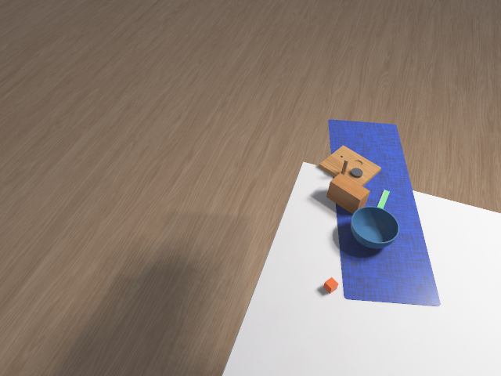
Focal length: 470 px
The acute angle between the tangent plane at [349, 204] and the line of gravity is 0°.
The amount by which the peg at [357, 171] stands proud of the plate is 0.8 cm.
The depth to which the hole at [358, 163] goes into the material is 0.4 cm.
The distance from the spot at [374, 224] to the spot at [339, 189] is 11.8 cm.
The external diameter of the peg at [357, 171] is 3.0 cm.
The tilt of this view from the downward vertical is 44°.
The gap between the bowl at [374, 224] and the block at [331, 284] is 11.5 cm.
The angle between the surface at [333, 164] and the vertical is 90°.
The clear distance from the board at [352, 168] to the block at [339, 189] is 2.9 cm.
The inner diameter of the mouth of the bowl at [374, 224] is 10.3 cm.
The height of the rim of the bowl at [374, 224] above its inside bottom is 4.4 cm.
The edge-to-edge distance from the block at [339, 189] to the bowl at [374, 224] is 1.5 cm.
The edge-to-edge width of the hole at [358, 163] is 2.4 cm.
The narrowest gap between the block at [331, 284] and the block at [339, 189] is 20.9 cm.
